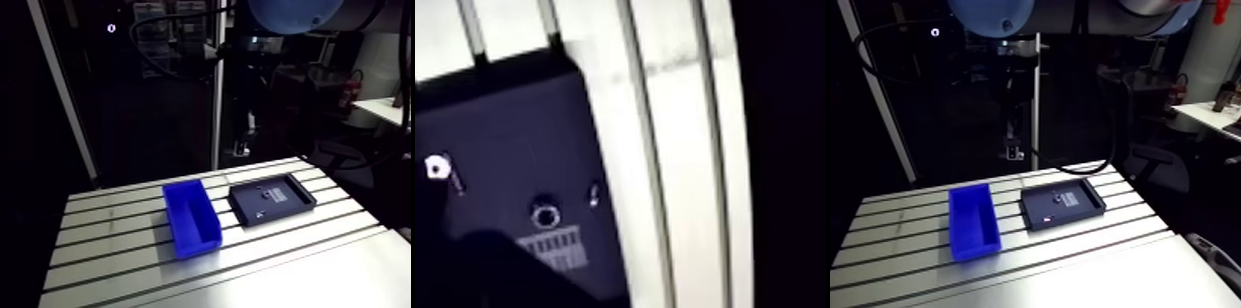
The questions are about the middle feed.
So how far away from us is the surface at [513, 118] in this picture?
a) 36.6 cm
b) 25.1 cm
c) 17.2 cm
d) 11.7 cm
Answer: a)
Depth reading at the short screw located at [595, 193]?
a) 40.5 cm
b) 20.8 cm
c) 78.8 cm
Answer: a)
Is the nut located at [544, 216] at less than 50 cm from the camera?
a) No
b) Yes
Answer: b)
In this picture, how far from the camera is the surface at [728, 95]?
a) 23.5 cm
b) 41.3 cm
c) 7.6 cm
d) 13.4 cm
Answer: b)
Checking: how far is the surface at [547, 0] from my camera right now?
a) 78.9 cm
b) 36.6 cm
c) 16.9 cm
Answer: b)
